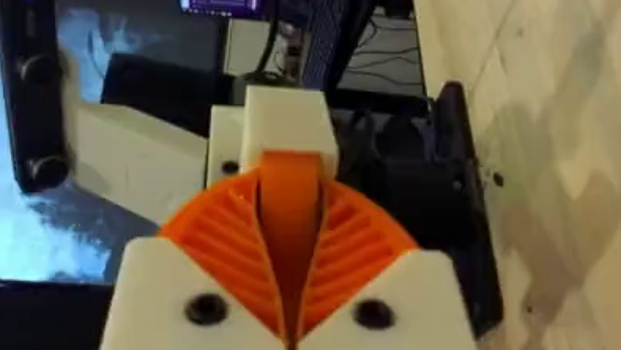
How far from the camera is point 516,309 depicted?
0.363 meters

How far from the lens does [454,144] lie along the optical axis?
0.448 metres

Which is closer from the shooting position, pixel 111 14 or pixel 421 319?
pixel 421 319

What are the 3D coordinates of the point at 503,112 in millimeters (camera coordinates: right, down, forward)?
(131, -43, 400)

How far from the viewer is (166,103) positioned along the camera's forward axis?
33.0 cm

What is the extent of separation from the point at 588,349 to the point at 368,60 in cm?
227.5

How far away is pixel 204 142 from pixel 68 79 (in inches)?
3.17

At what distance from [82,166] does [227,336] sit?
0.239m

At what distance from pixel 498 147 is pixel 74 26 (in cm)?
237.9

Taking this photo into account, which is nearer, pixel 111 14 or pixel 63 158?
pixel 63 158

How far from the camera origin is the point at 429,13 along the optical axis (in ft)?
1.858

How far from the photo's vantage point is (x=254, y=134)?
21.3 cm

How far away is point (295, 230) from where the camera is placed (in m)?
0.162

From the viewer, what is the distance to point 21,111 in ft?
0.977

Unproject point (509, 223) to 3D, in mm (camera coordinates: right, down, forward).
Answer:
(128, 31, 381)

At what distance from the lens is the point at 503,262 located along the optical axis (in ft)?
1.259

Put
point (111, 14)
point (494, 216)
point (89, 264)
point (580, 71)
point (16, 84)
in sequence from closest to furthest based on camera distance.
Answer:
point (16, 84), point (580, 71), point (494, 216), point (89, 264), point (111, 14)

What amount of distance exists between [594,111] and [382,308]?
23.1 centimetres

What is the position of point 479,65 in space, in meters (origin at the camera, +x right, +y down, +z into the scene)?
(0.128, -0.083, 0.443)

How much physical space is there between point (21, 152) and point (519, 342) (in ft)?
1.021

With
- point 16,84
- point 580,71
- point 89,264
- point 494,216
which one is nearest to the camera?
point 16,84

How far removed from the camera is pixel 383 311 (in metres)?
0.122

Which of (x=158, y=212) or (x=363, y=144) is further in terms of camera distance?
(x=363, y=144)
